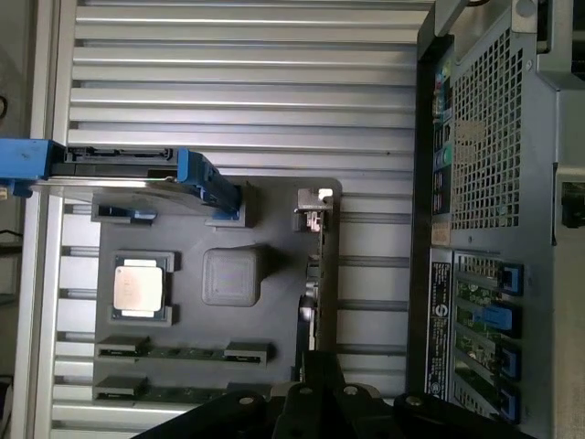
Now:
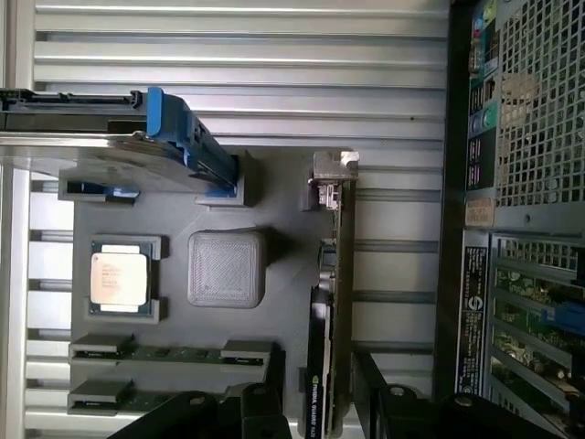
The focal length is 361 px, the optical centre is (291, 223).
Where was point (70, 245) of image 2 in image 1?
[96, 259]
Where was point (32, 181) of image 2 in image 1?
[65, 205]
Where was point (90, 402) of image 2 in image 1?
[112, 394]
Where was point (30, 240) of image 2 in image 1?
[62, 254]
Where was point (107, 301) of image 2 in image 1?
[127, 307]
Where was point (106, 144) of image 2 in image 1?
[144, 185]
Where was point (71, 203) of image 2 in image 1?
[98, 223]
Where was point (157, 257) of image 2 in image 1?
[171, 270]
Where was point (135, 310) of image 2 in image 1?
[151, 315]
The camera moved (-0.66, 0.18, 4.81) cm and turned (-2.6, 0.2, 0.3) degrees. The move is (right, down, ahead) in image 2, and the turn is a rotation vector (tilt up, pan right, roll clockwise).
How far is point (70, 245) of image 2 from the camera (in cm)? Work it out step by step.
Match in image 1: (96, 259)
Lens distortion: small
With the camera's turn undone = (96, 259) rotated by (2.6, -0.2, -0.3) degrees = (95, 244)
Shift in x = 95 − 70 = 25 px
Pixels from centre = 95 − 291 = -196 px
Depth = (focal length × move right − pixels from centre × move ahead) / shift = (361 × (-0.66) − (-196) × 4.81) / 25 = (-238.26 − (-942.76)) / 25 = 704.5 / 25 = 28.2 cm
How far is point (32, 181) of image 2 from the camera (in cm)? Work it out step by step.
Match in image 1: (65, 205)
Lens distortion: small
With the camera's turn undone = (65, 205) rotated by (2.6, -0.2, -0.3) degrees = (62, 190)
Shift in x = 62 − 32 = 30 px
Pixels from centre = 62 − 291 = -229 px
Depth = (focal length × move right − pixels from centre × move ahead) / shift = (361 × (-0.66) − (-229) × 4.81) / 30 = (-238.26 − (-1101.49)) / 30 = 863.23 / 30 = 28.8 cm
